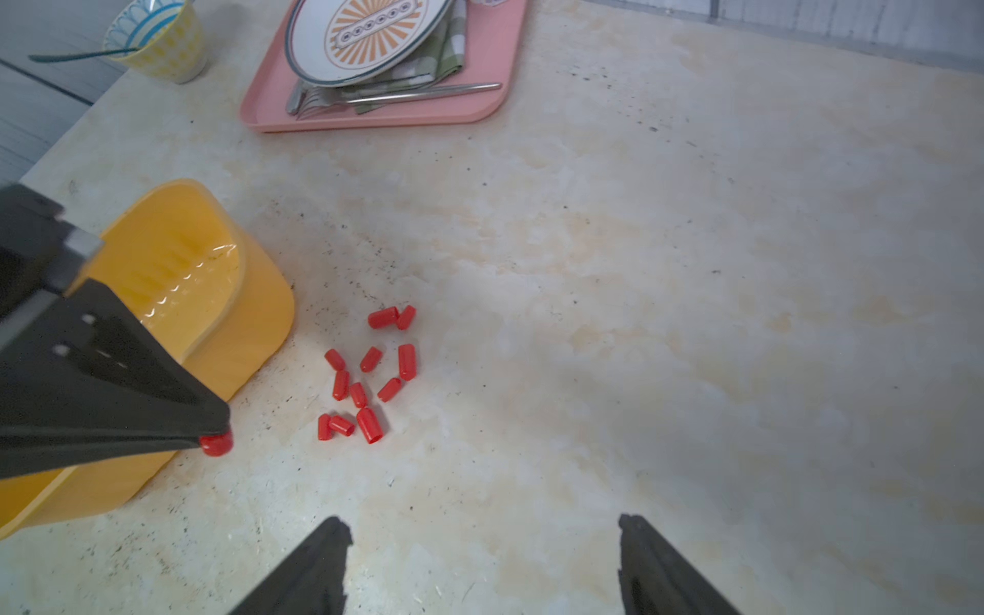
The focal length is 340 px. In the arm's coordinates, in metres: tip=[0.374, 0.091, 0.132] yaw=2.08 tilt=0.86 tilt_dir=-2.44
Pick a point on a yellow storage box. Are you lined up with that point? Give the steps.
Yellow storage box: at (212, 277)
Going straight down, the gripper lands at: (532, 493)
Error right in the picture ≈ -0.287 m
Error up in the picture ≈ 0.165 m
Picture right, in the arm's axes = (cos(yaw), sin(yaw)) = (cos(2.08), sin(2.08)) = (-0.487, 0.873)
Picture up, in the arm's axes = (-sin(yaw), cos(yaw)) = (-0.873, -0.487)
Move = error right * picture right + error up * picture up = -0.287 * (-0.487, 0.873) + 0.165 * (-0.873, -0.487) = (-0.004, -0.331) m
Target = tip + move = (0.374, 0.091) + (-0.004, -0.331) = (0.370, -0.240) m
Distance to move = sqrt((-0.004)^2 + (-0.331)^2) = 0.331 m
Lined up (within 0.02 m)? 0.331 >= 0.02, so no
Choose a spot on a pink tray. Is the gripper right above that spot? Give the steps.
Pink tray: at (479, 101)
Going straight down, the gripper lands at: (532, 493)
Error right in the picture ≈ -0.034 m
Error up in the picture ≈ 0.304 m
Picture right, in the arm's axes = (cos(yaw), sin(yaw)) = (cos(2.08), sin(2.08)) = (-0.487, 0.873)
Picture up, in the arm's axes = (-sin(yaw), cos(yaw)) = (-0.873, -0.487)
Move = error right * picture right + error up * picture up = -0.034 * (-0.487, 0.873) + 0.304 * (-0.873, -0.487) = (-0.249, -0.178) m
Target = tip + move = (0.374, 0.091) + (-0.249, -0.178) = (0.125, -0.087) m
Distance to move = sqrt((-0.249)^2 + (-0.178)^2) = 0.306 m
Lined up (within 0.02 m)? 0.306 >= 0.02, so no
